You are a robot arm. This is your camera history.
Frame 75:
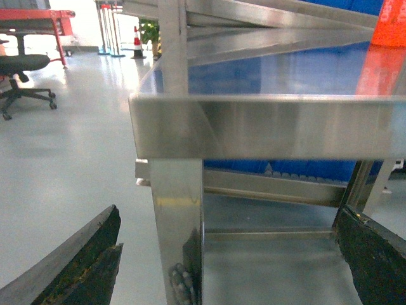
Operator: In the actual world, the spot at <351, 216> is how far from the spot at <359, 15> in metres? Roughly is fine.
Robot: 0.79m
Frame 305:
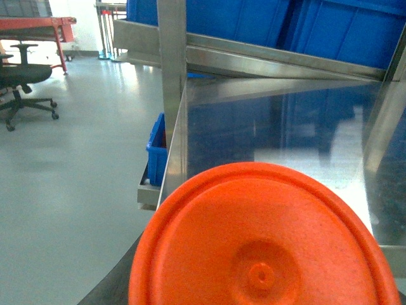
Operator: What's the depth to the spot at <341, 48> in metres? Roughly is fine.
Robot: 0.73m
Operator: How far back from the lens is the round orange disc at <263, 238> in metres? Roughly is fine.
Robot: 0.07m
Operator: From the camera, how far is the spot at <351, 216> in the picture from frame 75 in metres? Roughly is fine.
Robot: 0.09m
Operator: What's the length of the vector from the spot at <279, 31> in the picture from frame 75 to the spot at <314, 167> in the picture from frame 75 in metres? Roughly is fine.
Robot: 0.57m
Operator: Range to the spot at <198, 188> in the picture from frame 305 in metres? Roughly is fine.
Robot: 0.08m
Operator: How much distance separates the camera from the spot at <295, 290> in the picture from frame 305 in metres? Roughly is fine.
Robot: 0.06m
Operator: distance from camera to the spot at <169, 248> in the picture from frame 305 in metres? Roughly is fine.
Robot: 0.07m
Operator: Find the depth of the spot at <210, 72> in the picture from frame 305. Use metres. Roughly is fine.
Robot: 0.69m
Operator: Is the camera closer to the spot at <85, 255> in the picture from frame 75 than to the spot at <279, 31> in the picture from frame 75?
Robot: yes
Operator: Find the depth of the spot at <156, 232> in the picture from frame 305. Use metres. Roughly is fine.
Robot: 0.07m
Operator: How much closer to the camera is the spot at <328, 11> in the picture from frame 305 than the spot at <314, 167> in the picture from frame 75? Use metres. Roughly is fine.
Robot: 0.30m
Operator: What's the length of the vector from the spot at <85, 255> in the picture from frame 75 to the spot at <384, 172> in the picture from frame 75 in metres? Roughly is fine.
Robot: 0.91m
